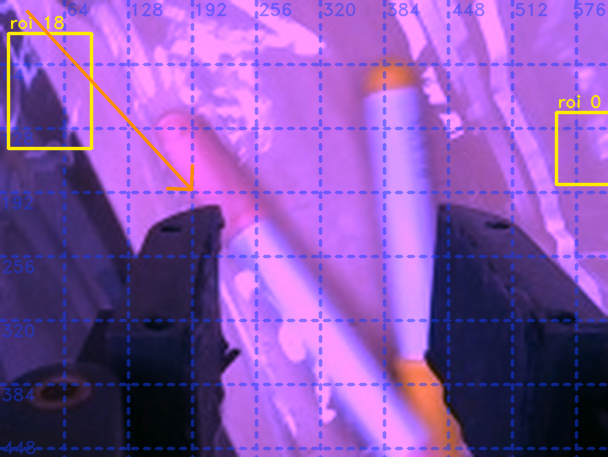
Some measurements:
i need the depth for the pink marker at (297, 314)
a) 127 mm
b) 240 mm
b
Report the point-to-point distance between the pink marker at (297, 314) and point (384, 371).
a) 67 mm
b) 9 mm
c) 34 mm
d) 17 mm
c
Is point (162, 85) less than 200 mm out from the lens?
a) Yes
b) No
b
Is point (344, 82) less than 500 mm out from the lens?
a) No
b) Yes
b
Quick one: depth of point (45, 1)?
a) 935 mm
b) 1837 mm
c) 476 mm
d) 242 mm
d
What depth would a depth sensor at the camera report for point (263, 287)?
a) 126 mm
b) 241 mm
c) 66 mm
b
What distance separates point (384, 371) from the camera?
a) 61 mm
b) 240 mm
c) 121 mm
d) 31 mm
b
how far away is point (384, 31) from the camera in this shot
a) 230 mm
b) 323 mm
a
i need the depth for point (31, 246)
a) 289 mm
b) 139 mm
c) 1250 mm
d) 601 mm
a
